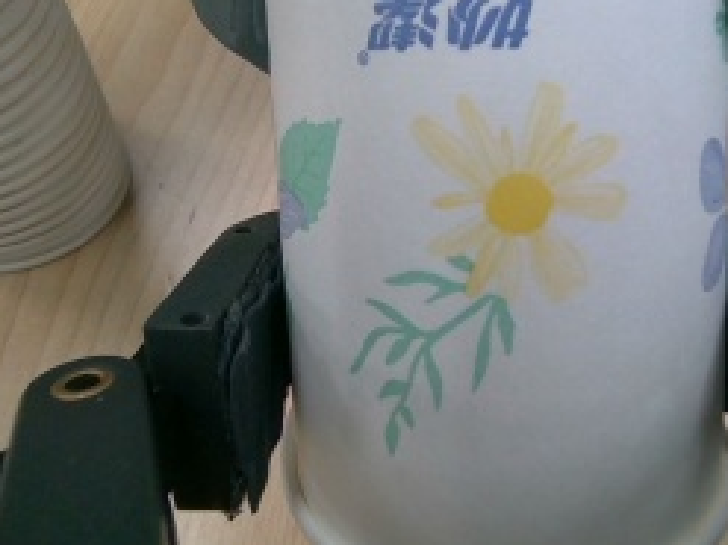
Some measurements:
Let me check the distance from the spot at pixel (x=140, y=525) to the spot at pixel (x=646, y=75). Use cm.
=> 5.7
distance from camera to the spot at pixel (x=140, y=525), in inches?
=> 2.0
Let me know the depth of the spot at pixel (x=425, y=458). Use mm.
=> 68
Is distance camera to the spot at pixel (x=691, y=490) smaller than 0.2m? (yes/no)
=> Yes
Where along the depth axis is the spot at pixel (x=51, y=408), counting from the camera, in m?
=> 0.064
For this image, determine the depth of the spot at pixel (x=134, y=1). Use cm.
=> 27.8
